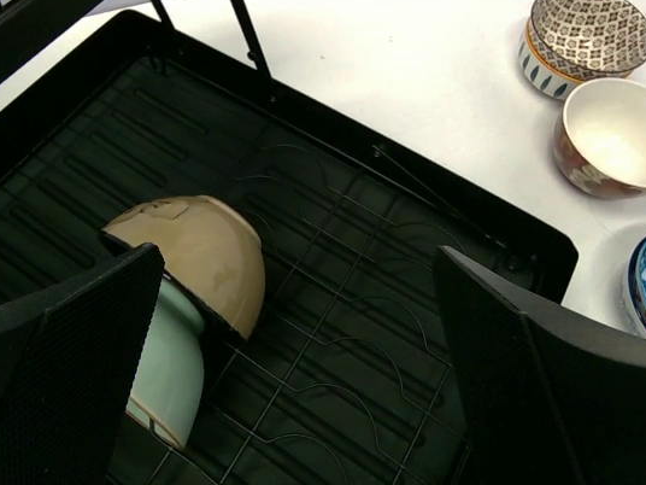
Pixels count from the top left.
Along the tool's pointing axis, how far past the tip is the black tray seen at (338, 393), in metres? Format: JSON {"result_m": 0.025}
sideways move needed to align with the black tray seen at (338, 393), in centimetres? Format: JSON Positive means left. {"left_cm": -2.3}
